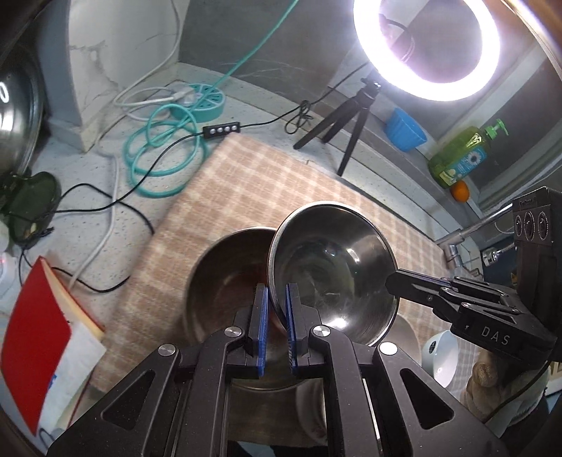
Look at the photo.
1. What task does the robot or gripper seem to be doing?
Handling a metal bowl
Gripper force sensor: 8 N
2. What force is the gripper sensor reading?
The gripper force sensor reads 8 N.
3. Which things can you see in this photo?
There are metal bowls, a checked cloth, a ring light on a tripod, a green bottle, a blue container, a small orange fruit, a tap, a red book or folder, cables and a turquoise hose.
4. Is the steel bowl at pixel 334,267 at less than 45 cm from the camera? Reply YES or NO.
YES
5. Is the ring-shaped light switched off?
No, it's lit
